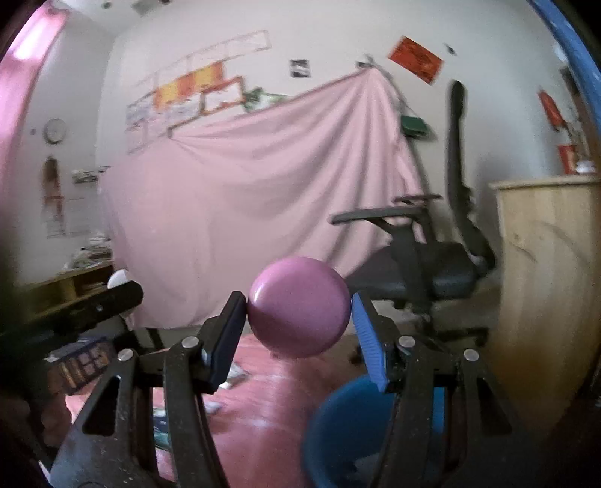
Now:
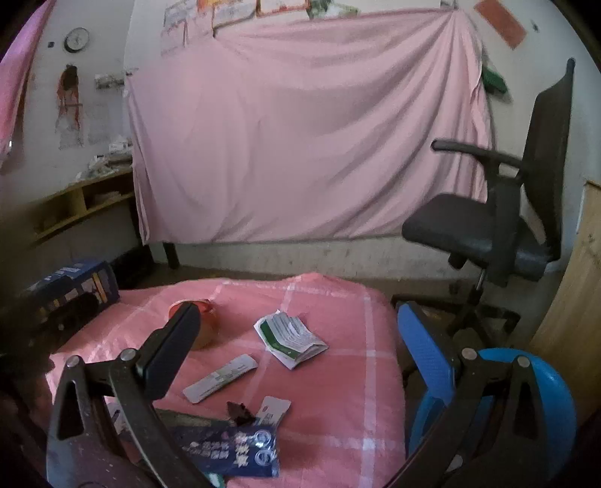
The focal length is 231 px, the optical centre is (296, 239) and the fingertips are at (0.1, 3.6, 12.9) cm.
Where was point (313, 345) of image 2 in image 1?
[240, 374]
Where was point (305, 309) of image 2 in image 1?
[240, 357]
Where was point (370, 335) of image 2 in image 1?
[278, 367]
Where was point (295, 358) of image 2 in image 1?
[229, 383]
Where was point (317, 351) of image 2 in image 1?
[242, 378]
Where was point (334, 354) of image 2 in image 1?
[252, 379]
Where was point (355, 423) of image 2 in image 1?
[256, 413]
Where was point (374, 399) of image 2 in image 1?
[271, 401]
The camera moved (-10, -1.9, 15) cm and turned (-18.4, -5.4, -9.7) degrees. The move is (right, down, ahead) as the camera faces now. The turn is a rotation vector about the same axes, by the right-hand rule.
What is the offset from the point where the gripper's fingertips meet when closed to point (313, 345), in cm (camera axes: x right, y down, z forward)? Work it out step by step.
In image 1: (240, 374)
Lens distortion: too large to triangulate
Depth ~ 21.5 cm
Right of the camera ~ 1.7 cm
Down from the camera ~ 10.7 cm
Offset = (right, down, depth) - fingertips = (1.7, 10.7, 21.5) - (0.1, 3.6, 12.9) = (1.6, 7.1, 8.6) cm
Would closing now pinch that exact spot? no
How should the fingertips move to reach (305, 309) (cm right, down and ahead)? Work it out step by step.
In image 1: (240, 357)
Lens distortion: too large to triangulate
Depth ~ 27.8 cm
Right of the camera ~ 1.1 cm
Down from the camera ~ 8.7 cm
Offset = (right, down, depth) - fingertips = (1.1, 8.7, 27.8) - (0.1, 3.6, 12.9) = (1.0, 5.1, 14.9) cm
Would closing now pinch that exact spot? no
